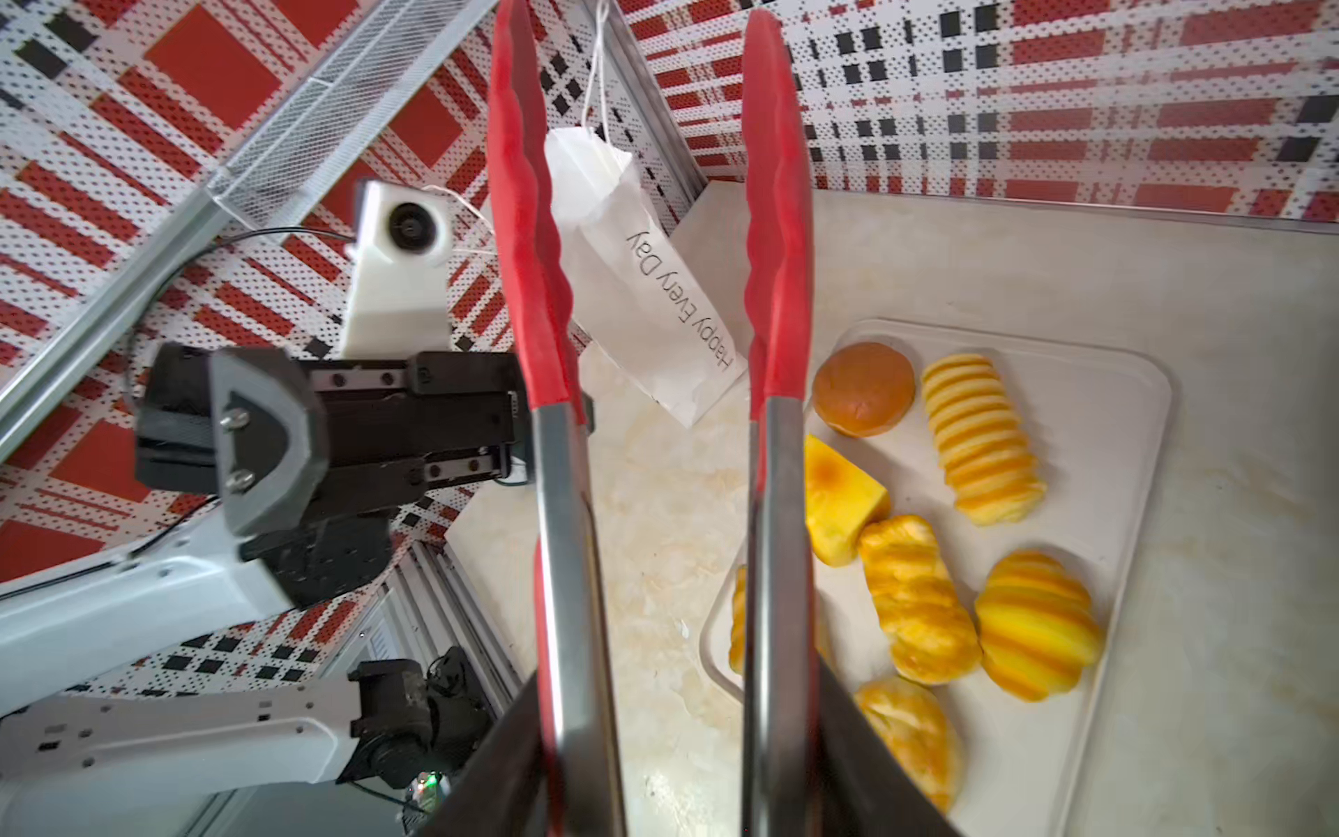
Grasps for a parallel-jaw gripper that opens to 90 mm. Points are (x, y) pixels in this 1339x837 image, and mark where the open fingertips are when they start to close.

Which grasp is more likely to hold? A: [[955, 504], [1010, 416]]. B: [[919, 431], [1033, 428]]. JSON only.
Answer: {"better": "B", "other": "too_narrow"}

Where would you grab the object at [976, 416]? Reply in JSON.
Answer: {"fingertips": [[923, 451], [1037, 430]]}

